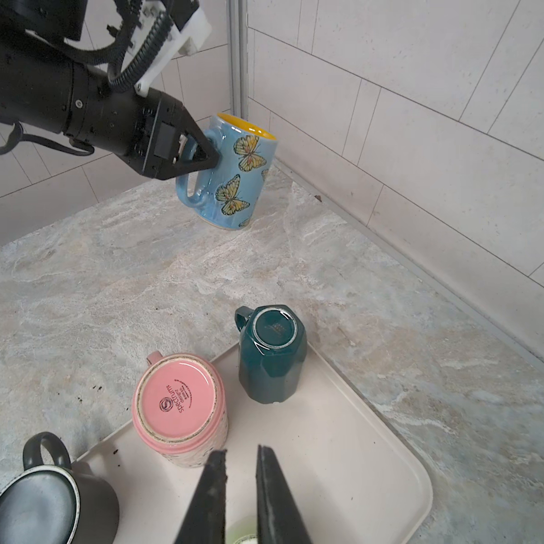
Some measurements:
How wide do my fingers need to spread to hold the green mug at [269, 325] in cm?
7.3 cm.
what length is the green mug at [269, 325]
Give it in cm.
11.8 cm.
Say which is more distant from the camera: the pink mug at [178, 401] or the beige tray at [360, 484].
The beige tray.
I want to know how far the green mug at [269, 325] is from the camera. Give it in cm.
32.5 cm.
